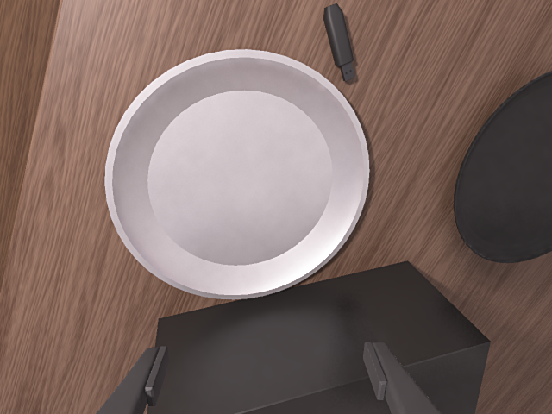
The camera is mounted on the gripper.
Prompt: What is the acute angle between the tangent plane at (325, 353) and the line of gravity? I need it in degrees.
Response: Roughly 0 degrees.

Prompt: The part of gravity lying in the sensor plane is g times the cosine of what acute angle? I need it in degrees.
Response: Roughly 63 degrees.

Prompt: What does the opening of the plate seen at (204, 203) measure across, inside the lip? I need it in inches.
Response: Roughly 7.6 in.

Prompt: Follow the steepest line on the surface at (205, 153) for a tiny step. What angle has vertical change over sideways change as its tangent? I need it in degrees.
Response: Roughly 0 degrees.

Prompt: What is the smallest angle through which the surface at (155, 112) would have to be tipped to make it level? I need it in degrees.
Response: Roughly 29 degrees.

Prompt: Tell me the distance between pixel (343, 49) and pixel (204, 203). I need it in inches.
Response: Roughly 6.1 in.

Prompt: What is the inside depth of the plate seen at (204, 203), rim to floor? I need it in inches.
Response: Roughly 0.5 in.

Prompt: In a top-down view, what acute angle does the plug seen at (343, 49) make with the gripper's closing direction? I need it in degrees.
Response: Roughly 70 degrees.

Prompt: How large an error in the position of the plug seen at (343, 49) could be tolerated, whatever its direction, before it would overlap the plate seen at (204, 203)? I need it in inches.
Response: Roughly 0.5 in.

